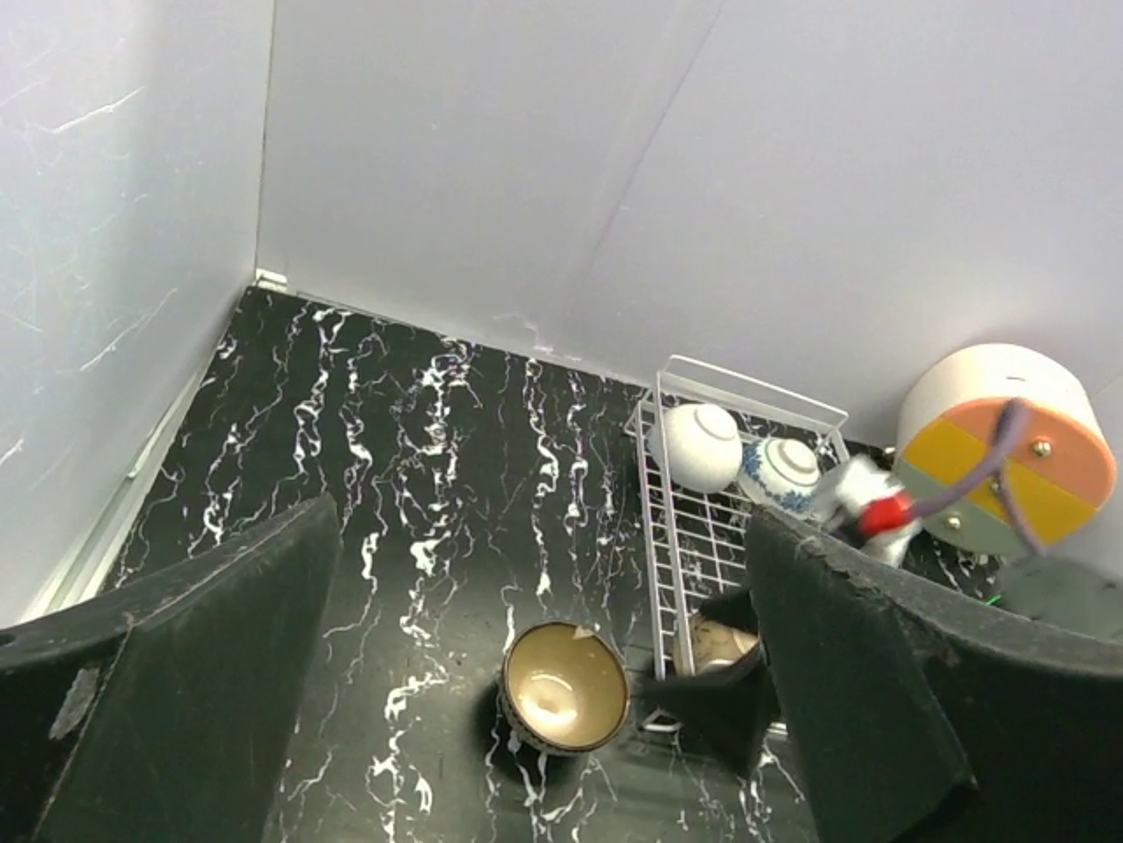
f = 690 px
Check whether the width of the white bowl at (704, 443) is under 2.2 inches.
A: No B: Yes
A
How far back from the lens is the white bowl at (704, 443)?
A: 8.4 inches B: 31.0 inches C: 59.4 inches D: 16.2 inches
B
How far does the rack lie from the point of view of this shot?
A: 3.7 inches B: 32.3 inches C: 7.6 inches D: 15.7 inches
B
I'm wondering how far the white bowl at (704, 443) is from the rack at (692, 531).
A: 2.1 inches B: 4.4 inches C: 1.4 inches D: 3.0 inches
B
